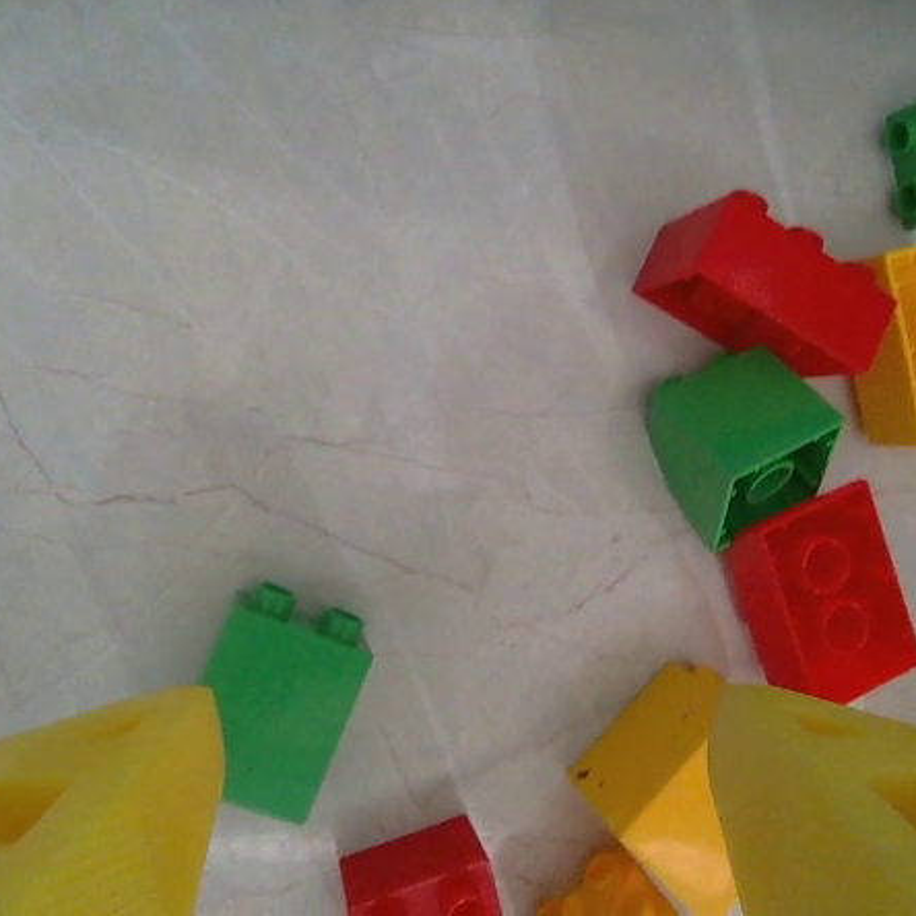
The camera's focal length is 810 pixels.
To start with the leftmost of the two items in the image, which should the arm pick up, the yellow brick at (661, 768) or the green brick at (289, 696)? the green brick
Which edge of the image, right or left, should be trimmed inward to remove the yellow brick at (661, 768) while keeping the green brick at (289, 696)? right
